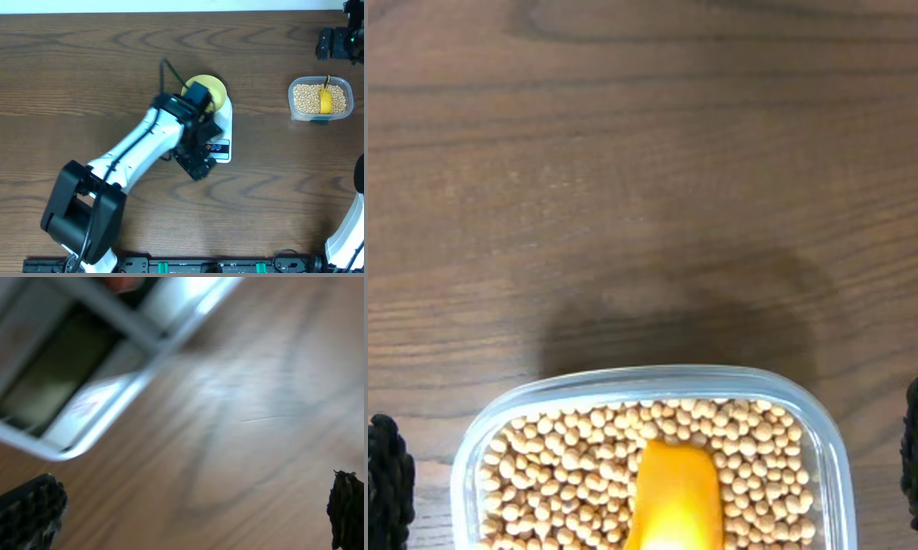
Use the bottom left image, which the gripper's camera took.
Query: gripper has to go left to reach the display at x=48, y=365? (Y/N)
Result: Y
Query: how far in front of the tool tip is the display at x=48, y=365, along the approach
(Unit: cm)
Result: 3.8
